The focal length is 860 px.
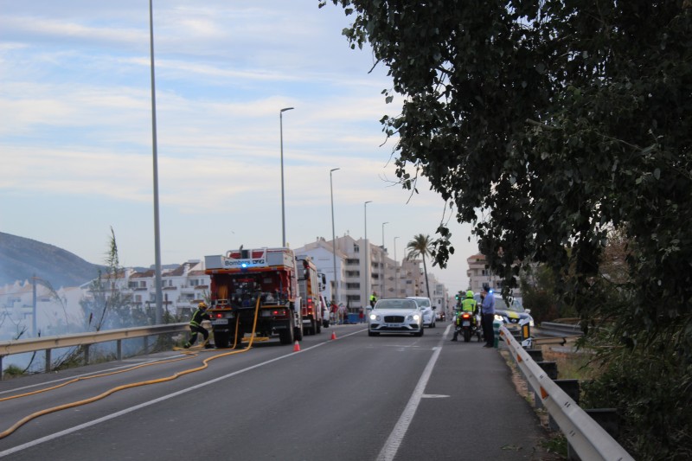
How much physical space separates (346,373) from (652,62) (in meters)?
10.7

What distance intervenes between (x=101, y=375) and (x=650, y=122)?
44.7 feet

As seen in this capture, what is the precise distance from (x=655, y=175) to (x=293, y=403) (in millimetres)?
7454

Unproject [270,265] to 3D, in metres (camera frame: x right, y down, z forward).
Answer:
(-2.41, 1.10, 27.48)

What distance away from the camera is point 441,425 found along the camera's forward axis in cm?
1013

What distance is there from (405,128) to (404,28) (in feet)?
3.67

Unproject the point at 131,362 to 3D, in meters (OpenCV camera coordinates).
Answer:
(-5.34, 3.30, 21.58)

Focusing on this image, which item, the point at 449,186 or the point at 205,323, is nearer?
the point at 449,186

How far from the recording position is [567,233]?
670cm

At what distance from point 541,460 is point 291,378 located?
27.1ft

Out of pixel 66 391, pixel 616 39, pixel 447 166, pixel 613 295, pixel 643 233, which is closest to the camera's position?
pixel 643 233

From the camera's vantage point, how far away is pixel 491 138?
853 cm

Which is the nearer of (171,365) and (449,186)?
(449,186)

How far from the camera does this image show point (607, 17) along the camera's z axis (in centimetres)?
756

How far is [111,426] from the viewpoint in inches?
399

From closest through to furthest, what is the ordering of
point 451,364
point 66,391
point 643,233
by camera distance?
point 643,233 → point 66,391 → point 451,364

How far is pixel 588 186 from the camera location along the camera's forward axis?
6.17m

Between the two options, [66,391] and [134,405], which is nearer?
[134,405]

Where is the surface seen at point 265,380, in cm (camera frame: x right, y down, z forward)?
(-143, 266, 1530)

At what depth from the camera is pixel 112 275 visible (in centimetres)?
3145

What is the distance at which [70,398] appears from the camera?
526 inches

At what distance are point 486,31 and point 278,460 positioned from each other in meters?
4.35

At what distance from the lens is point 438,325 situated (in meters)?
49.1
